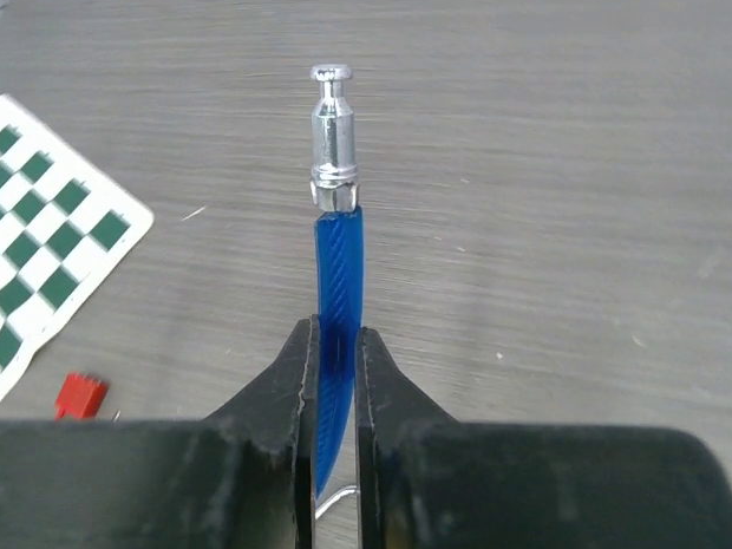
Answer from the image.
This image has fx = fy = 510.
How far is the chrome locking pin located at (333,141) from me, looking through this camera?

11.1 cm

Okay, the spot at (339,347) versus the spot at (126,231): which one's closer to the camera?

the spot at (339,347)

What's the camera depth reading for the spot at (76,357)?

45.9 cm

